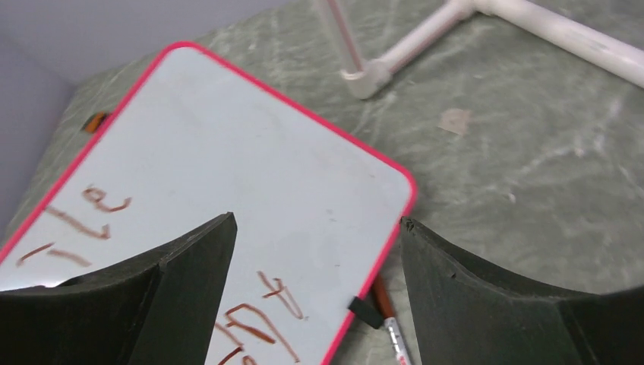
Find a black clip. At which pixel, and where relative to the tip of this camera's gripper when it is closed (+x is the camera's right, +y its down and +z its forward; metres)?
[366,310], offset (0.039, 0.093, 0.134)

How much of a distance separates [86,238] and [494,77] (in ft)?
1.431

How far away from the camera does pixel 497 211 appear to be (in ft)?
1.013

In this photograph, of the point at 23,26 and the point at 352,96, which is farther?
the point at 23,26

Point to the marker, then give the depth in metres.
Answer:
(389, 315), 0.298 metres

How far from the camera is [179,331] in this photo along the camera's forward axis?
9.6 cm

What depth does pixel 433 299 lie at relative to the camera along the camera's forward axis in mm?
100

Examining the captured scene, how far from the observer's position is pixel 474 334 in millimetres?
73

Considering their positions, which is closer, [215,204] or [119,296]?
[119,296]

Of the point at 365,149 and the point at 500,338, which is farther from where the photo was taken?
the point at 365,149

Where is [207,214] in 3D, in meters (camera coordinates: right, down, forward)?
(-0.106, 0.029, 0.290)

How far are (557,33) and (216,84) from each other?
35.3 centimetres

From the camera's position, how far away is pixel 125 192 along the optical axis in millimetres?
286

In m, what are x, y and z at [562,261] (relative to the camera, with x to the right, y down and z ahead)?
(0.196, 0.067, 0.272)

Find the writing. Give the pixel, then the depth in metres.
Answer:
(277,290), 0.285 metres

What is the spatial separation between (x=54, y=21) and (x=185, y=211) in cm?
65.6

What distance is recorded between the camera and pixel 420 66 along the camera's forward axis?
417 mm

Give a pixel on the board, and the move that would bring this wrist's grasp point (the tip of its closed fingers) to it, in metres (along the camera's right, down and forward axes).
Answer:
[228,152], offset (-0.086, -0.045, 0.153)

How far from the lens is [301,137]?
12.29 inches

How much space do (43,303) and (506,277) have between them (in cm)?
9.4

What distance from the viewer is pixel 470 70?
1.270 feet
